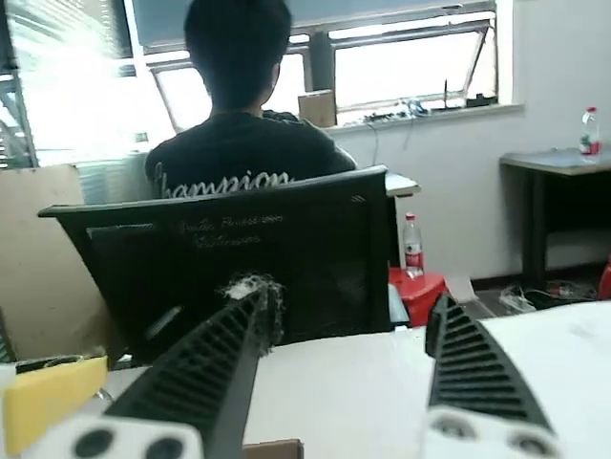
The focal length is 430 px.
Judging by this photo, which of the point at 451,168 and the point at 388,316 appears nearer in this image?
the point at 388,316

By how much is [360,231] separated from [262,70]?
412 mm

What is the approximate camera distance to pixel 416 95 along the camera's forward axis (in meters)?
2.10

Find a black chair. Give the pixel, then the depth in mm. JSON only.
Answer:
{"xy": [286, 249], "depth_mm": 666}

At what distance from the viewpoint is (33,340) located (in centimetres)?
132.4

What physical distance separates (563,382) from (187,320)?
0.55 meters

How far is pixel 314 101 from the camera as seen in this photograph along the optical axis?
6.530ft

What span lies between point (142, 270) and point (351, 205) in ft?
1.13

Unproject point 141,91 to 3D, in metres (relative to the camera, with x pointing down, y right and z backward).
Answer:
(-0.661, -0.824, -2.065)

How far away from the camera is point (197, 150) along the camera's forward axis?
0.84 meters

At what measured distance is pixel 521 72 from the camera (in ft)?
6.64

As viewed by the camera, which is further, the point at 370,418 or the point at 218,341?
the point at 370,418

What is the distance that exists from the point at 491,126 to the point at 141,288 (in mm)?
1887

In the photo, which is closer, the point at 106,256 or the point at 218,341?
the point at 218,341

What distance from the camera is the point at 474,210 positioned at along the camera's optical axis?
2.19 metres

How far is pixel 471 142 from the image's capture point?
2105 mm

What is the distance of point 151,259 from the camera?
0.67 meters

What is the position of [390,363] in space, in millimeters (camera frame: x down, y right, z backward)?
(146, 83, -469)
